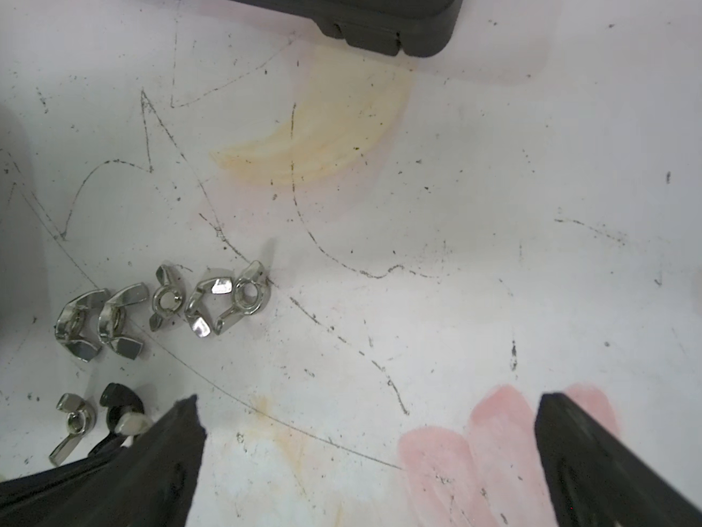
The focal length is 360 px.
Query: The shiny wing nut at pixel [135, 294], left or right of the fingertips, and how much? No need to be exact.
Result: 13 cm to the left
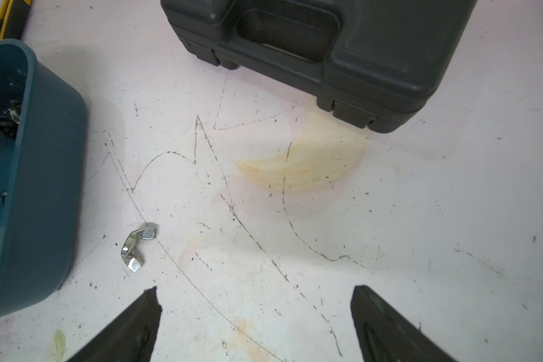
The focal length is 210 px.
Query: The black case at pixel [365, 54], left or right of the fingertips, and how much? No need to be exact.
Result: 7 cm to the right
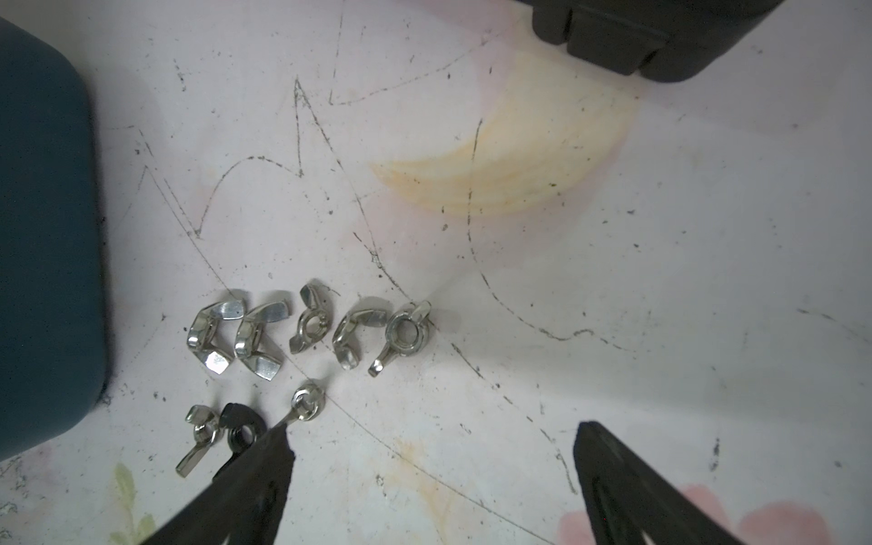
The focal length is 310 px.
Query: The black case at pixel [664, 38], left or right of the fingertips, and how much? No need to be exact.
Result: 8 cm to the right
